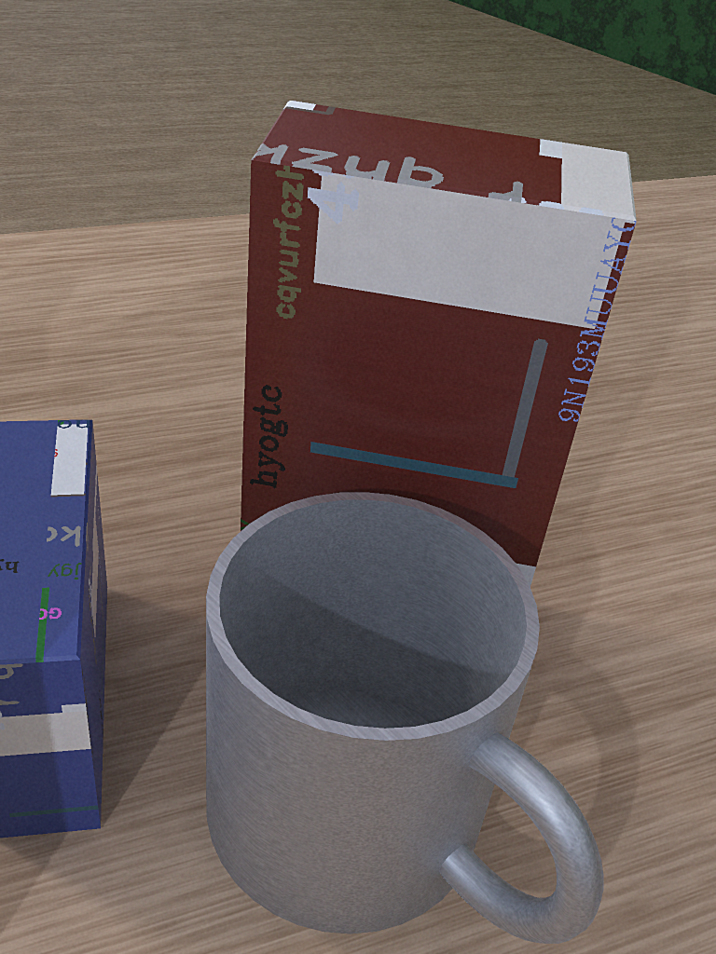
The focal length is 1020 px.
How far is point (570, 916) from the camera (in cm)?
22.1
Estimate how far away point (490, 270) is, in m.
0.240
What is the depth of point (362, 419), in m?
0.273
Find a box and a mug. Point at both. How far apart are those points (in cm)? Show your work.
Box: pixel (425, 314), depth ≈ 25.0 cm
Mug: pixel (382, 657), depth ≈ 30.4 cm
Difference in the image plane ≈ 9.4 cm
Depth difference = 30.4 - 25.0 = 5.4 cm
Straight-line distance = sqrt(difference in the image plane^2 + depth difference^2) = sqrt(9.4^2 + 5.4^2) = 10.8 cm
